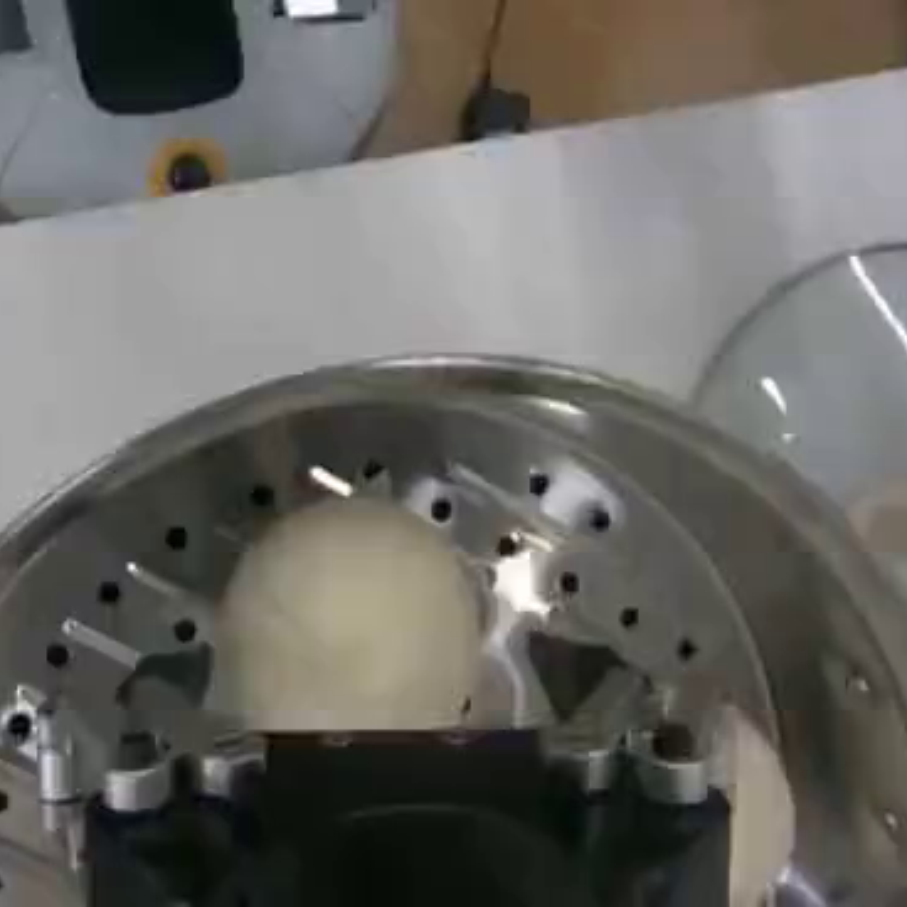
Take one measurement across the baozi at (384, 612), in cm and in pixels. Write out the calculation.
Actual span ≈ 7.3 cm
Edges: (218, 612), (481, 612)
Apparent span = 481 − 218 = 263 px
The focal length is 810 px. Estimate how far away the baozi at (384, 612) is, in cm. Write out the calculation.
Depth = focal length × actual span / apparent span = 810 × 7.3 / 263 = 22.5 cm
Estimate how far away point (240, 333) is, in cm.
39.1
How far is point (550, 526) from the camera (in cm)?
26.0
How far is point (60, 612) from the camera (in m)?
0.231
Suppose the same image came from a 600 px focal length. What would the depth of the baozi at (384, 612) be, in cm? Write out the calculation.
Depth = focal length × actual span / apparent span = 600 × 7.3 / 263 = 16.7 cm
